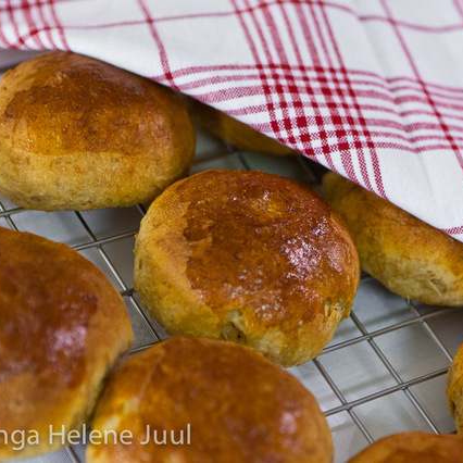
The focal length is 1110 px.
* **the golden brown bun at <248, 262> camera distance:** 16.0 inches
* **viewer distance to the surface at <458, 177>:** 18.2 inches
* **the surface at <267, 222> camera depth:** 16.6 inches
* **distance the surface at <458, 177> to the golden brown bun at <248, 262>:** 4.3 inches
